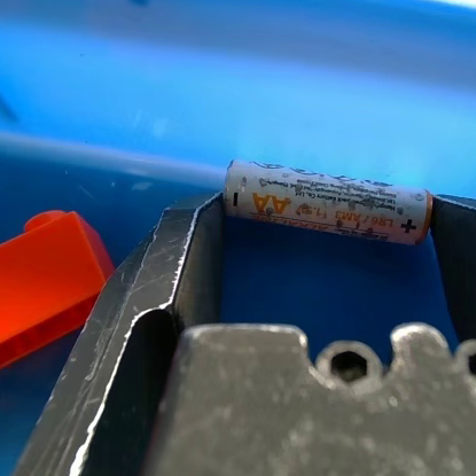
**Question:** Can the hand, opened 30 mm, get around the AA battery? Format: JSON
**Answer:** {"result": true}

**Question:** How much does the AA battery measure along its longest side in mm? Format: JSON
**Answer:** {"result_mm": 46}

